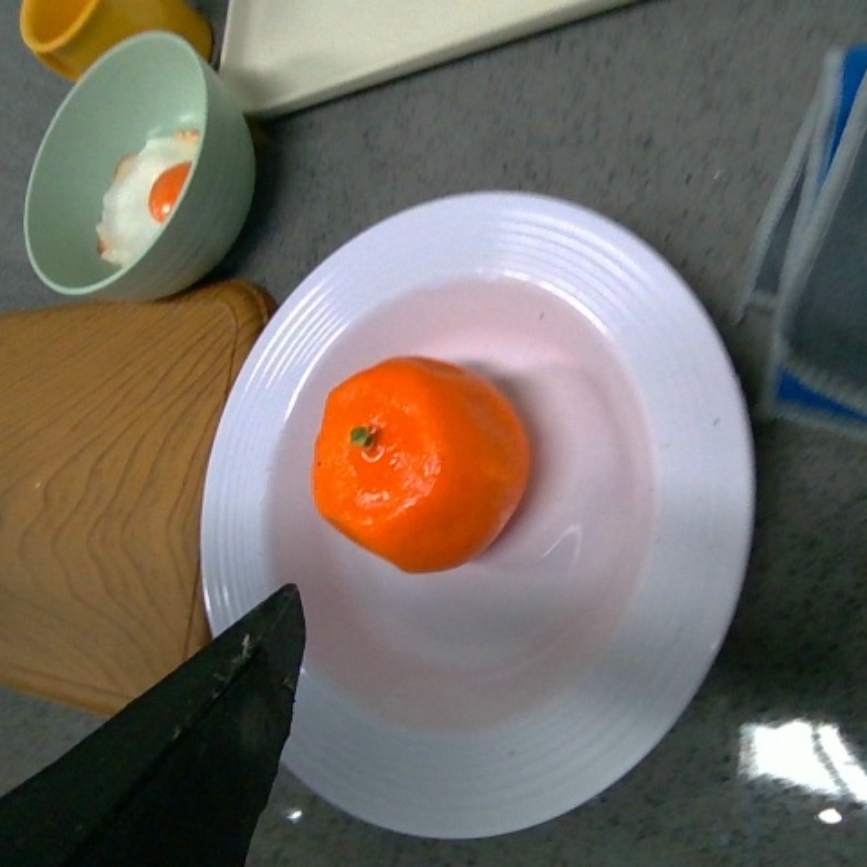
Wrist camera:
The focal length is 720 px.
Prompt: If the fried egg at [149, 181] slides right in the image, does the sideways gap between it and the orange at [421, 443] get smaller?
Response: yes

Prompt: If a zoomed-in crop is centered on the fried egg at [149, 181] and I want it on the orange at [421, 443] instead, which way do I slide the crop, right or left?
Response: right

Prompt: Would an on-camera flash light the fried egg at [149, 181] more strongly than the orange at [421, 443]?
Response: no

